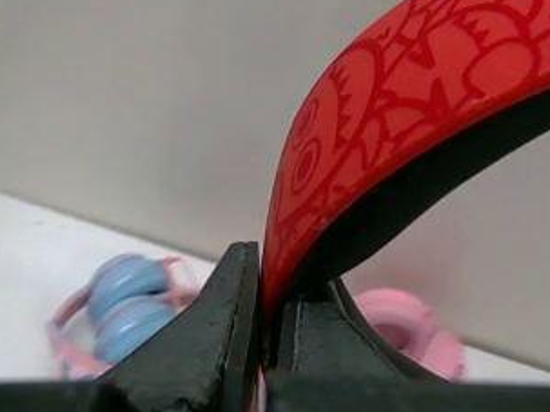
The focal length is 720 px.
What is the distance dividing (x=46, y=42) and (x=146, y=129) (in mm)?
126

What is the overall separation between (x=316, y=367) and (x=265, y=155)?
63.6 centimetres

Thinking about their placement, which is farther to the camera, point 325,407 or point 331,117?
point 331,117

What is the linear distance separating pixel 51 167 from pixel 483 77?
0.77 metres

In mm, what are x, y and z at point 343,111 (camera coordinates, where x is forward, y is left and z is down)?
(108, -11, -14)

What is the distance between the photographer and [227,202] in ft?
2.55

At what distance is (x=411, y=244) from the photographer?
29.85 inches

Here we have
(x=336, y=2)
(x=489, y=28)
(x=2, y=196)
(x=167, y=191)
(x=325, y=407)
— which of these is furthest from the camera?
(x=2, y=196)

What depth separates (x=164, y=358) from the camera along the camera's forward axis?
0.09 m

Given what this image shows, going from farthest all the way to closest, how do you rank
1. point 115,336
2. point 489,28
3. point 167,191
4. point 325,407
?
point 167,191 > point 115,336 > point 489,28 > point 325,407

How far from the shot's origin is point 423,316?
0.73m

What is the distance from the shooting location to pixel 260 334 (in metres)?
0.11

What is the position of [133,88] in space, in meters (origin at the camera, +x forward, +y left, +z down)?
(0.696, 0.137, -0.115)

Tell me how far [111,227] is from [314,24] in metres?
0.38

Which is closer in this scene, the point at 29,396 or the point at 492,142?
the point at 29,396

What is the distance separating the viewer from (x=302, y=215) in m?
0.11

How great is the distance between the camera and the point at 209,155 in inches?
28.94

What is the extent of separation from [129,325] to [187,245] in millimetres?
178

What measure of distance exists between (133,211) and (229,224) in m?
0.11

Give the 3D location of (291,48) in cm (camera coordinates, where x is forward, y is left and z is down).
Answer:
(62.5, -1.5, -13.9)

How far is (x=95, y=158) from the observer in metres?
0.78

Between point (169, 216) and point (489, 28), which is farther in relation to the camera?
point (169, 216)

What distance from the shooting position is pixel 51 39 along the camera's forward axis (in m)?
0.68
